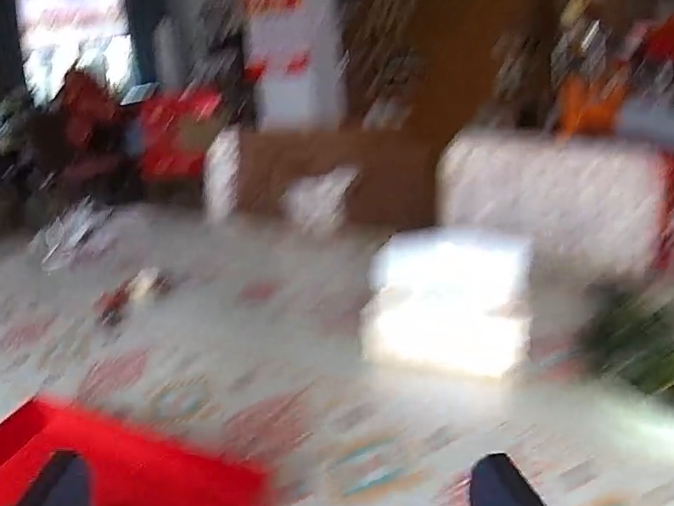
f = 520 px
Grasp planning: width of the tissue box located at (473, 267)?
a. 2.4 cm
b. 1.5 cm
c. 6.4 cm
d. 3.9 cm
c.
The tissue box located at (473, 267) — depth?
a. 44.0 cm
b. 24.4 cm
a.
